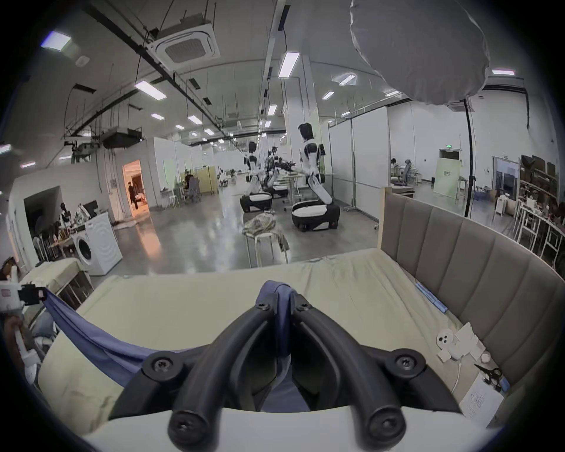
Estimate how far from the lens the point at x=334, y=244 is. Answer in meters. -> That's 2.002 meters.
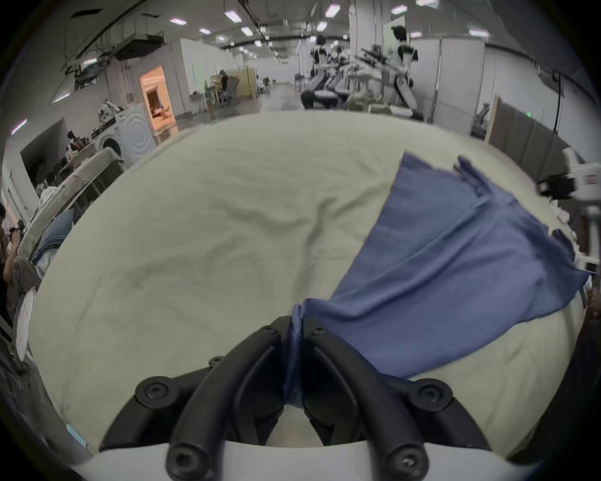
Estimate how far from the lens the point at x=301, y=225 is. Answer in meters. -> That's 0.218 meters.
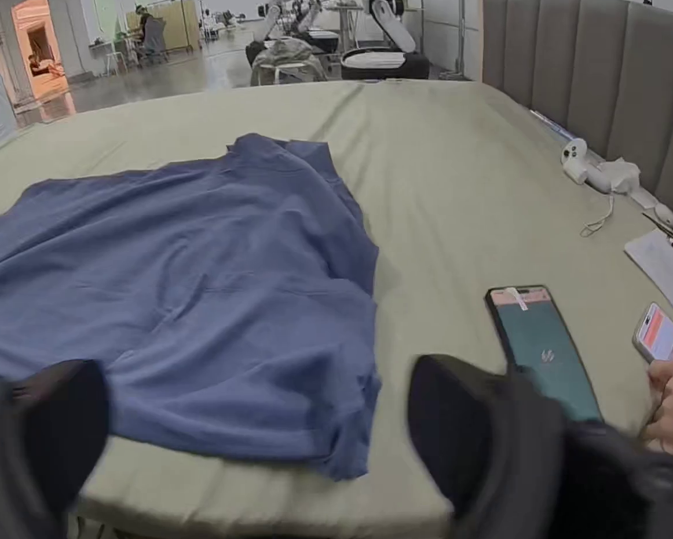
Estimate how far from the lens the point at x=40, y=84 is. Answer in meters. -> That's 4.497 meters.
